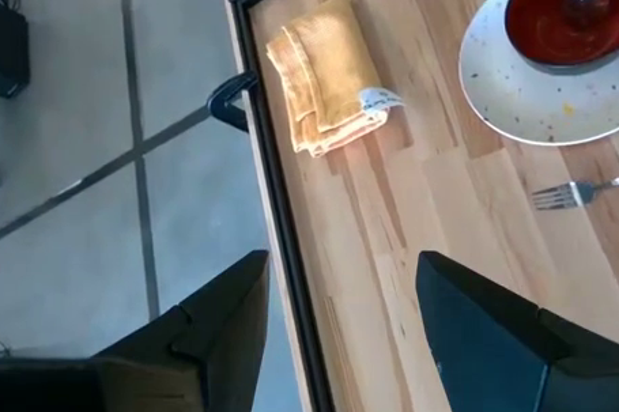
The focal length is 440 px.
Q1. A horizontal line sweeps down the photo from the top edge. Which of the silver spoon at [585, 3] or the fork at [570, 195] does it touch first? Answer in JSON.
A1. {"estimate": "the silver spoon"}

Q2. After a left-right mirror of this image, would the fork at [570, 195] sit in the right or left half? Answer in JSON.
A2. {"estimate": "left"}

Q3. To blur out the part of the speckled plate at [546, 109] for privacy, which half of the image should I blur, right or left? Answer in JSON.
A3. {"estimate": "right"}

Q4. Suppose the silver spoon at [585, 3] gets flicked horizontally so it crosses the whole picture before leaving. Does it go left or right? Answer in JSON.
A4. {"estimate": "left"}

